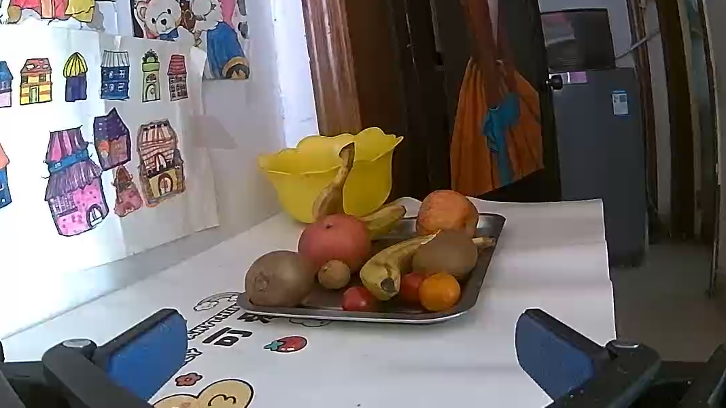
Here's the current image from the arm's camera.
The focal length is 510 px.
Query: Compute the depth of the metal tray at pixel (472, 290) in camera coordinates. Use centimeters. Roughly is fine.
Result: I'd estimate 38cm.
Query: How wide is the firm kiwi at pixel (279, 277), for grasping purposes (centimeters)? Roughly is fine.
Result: The firm kiwi at pixel (279, 277): about 6cm.
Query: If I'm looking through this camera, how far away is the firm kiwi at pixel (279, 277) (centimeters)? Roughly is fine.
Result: The camera is 40cm from the firm kiwi at pixel (279, 277).
